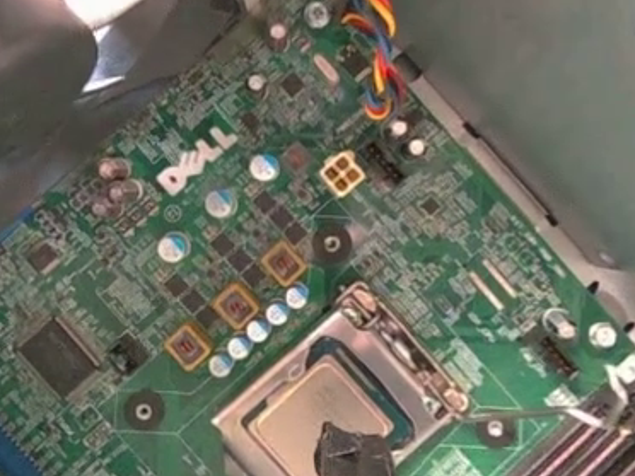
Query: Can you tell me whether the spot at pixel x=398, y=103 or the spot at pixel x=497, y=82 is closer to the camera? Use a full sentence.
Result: Looking at the spot at pixel x=398, y=103 and the spot at pixel x=497, y=82, what sits nearer the lens is the spot at pixel x=497, y=82.
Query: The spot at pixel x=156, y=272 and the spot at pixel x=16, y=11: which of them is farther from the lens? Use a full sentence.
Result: Seen from the camera, of the spot at pixel x=156, y=272 and the spot at pixel x=16, y=11 the further one is the spot at pixel x=156, y=272.
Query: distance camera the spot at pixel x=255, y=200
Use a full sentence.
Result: From the viewpoint of this photo, the spot at pixel x=255, y=200 is 20.8 centimeters away.
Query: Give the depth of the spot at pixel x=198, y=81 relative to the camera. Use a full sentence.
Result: From the lens, the spot at pixel x=198, y=81 is about 20.6 centimeters away.
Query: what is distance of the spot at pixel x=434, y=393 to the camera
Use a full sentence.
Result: Looking through the camera, the spot at pixel x=434, y=393 is about 21.0 centimeters away.
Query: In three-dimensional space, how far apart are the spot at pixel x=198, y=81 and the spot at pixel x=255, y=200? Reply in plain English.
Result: Straight-line distance, the spot at pixel x=198, y=81 to the spot at pixel x=255, y=200: 4.1 centimeters.
